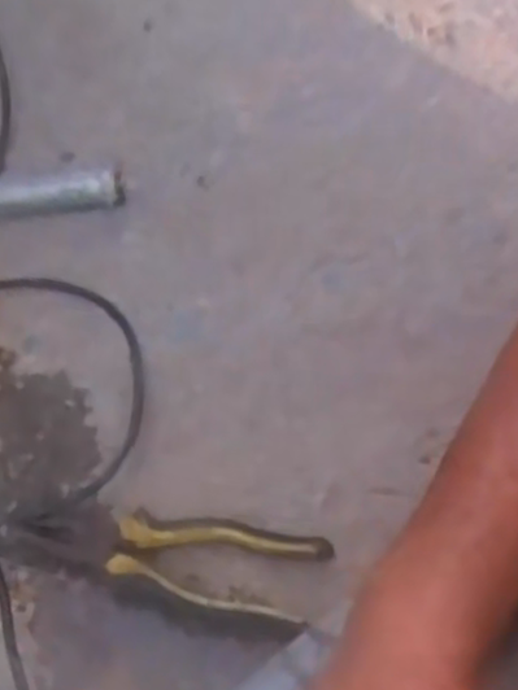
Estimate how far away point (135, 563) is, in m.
0.571
